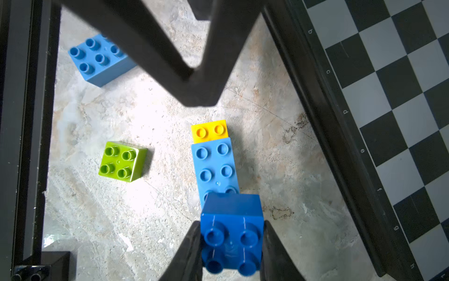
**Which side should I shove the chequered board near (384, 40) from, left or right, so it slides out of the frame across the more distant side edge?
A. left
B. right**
B

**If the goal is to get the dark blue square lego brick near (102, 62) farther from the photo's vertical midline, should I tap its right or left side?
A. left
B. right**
B

